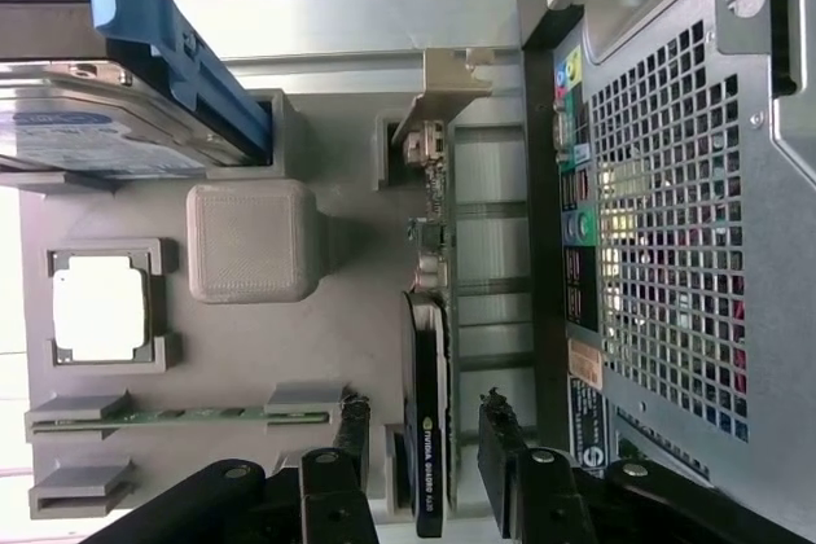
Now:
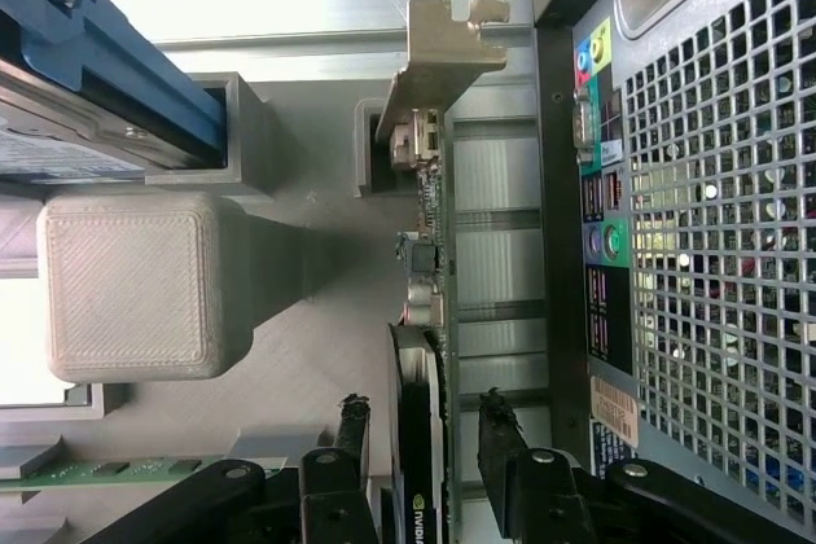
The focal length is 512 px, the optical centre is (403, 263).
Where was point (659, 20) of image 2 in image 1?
[616, 49]
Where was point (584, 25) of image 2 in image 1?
[562, 49]
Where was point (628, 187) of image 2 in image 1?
[594, 181]
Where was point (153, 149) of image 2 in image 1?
[221, 151]
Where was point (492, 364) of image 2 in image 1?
[487, 331]
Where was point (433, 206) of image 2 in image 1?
[438, 195]
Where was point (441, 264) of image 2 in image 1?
[445, 239]
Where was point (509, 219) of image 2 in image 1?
[501, 209]
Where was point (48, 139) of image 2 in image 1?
[149, 143]
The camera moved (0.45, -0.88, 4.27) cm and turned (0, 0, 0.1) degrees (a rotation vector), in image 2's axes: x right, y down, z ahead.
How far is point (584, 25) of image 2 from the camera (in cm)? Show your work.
In image 1: (562, 49)
Lens distortion: small
With the camera's turn undone = (562, 49) rotated by (0, 0, -0.1) degrees = (562, 49)
Disparity in y = 49 - 25 = 24 px
Pixels from centre = 49 - 263 = -214 px
Depth = (focal length * move down - pixels from centre * move ahead) / disparity = (512 * (-0.88) - (-214) * 4.27) / 24 = (-450.56 - (-913.78)) / 24 = 463.22 / 24 = 19.3 cm
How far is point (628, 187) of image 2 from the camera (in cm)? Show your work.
In image 1: (594, 181)
Lens distortion: small
With the camera's turn undone = (594, 181) rotated by (0, 0, -0.1) degrees = (594, 181)
Disparity in x = 594 - 628 = -34 px
Pixels from centre = 594 - 403 = 191 px
Depth = (focal length * move right - pixels from centre * move ahead) / disparity = (512 * 0.45 - 191 * 4.27) / (-34) = (230.4 - 815.57) / (-34) = -585.17 / (-34) = 17.2 cm
